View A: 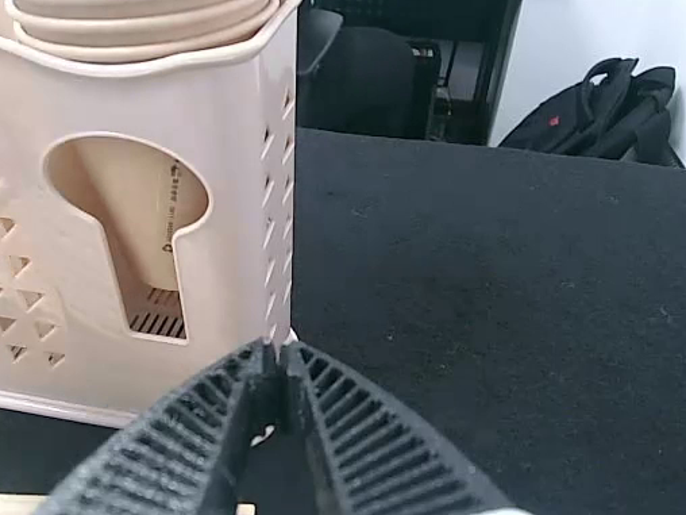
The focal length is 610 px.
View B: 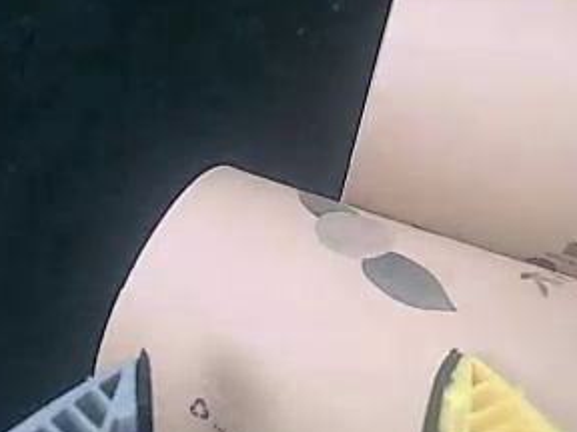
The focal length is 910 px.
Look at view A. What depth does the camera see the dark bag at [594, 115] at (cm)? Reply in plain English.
Along the camera's viewing axis, the dark bag at [594, 115] is 141.5 centimeters out.

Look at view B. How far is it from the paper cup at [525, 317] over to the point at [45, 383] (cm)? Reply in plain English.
The estimated distance from the point at [45, 383] to the paper cup at [525, 317] is 10.3 centimeters.

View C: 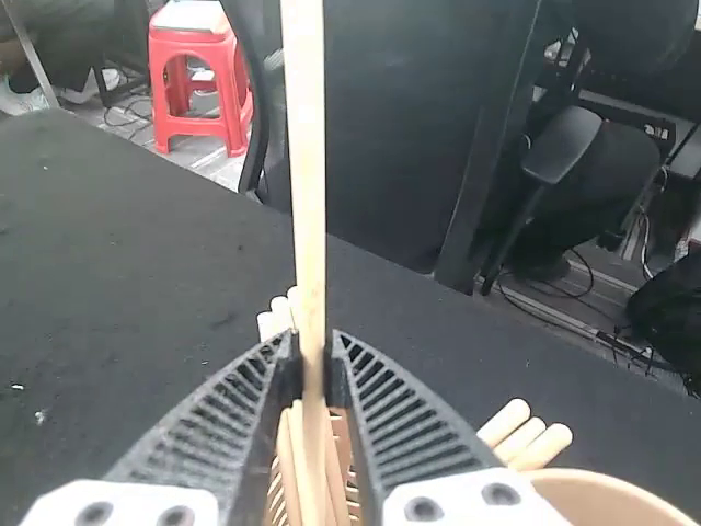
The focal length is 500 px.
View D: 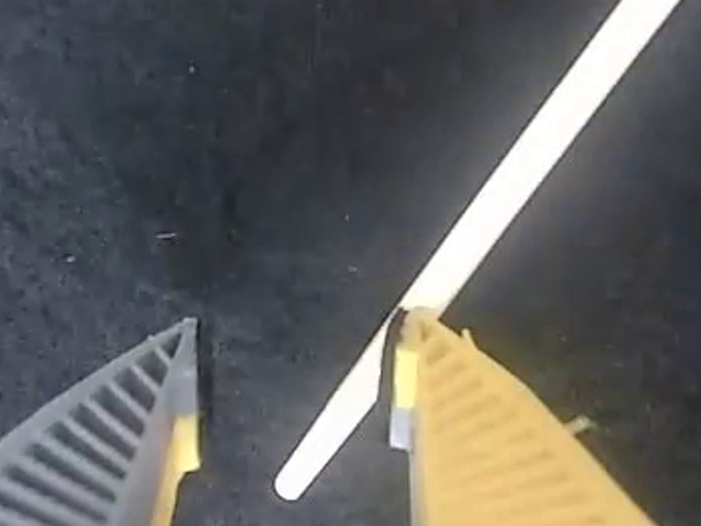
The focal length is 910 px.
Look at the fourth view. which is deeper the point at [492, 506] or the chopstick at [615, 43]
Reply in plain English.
Comparing the chopstick at [615, 43] and the point at [492, 506], the more distant object is the chopstick at [615, 43].

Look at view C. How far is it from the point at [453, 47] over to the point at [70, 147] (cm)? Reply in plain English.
The distance of the point at [453, 47] from the point at [70, 147] is about 41.0 centimeters.

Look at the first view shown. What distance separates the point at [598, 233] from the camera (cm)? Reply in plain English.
The point at [598, 233] lies at roughly 36.7 centimeters from the camera.

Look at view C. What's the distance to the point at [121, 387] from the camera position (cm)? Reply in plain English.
In camera coordinates, the point at [121, 387] has a depth of 32.4 centimeters.

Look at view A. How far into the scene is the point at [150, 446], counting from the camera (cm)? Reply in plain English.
By my estimate, the point at [150, 446] is 9.6 centimeters from the camera.

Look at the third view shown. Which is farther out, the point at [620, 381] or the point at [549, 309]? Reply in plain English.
Between the point at [620, 381] and the point at [549, 309], the object deeper in the scene is the point at [549, 309].

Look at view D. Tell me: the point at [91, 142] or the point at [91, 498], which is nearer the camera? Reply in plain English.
When the point at [91, 142] and the point at [91, 498] are compared by distance to the camera, the closer is the point at [91, 498].

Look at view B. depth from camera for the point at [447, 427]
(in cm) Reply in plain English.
Relative to the camera, the point at [447, 427] sits at a depth of 11.9 centimeters.

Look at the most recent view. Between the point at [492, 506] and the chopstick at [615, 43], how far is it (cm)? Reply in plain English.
The distance from the chopstick at [615, 43] to the point at [492, 506] is 5.9 centimeters.

